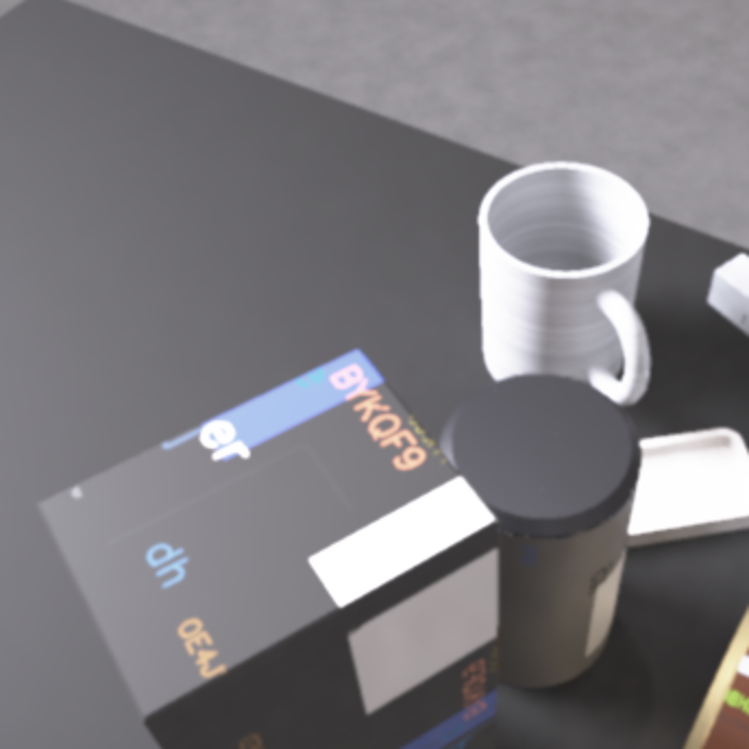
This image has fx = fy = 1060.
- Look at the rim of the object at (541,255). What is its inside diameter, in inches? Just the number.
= 2.7
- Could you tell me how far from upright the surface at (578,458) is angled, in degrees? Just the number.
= 90
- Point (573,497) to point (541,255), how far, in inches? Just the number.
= 8.7
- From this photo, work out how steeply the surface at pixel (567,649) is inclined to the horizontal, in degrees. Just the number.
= 90
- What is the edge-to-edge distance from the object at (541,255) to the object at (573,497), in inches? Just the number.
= 2.5
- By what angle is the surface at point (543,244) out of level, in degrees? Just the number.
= 89
